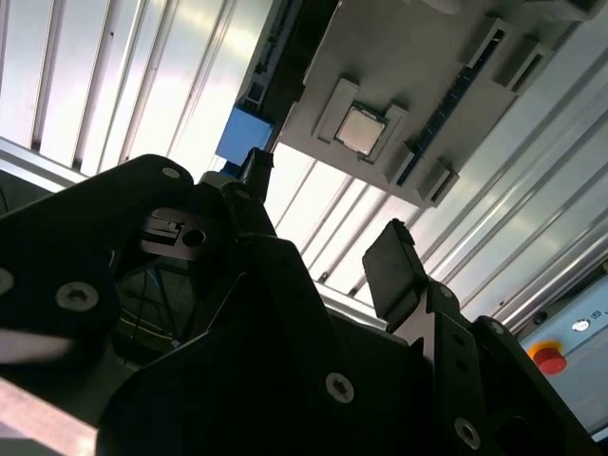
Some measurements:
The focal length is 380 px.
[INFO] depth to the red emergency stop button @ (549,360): 39.6 cm
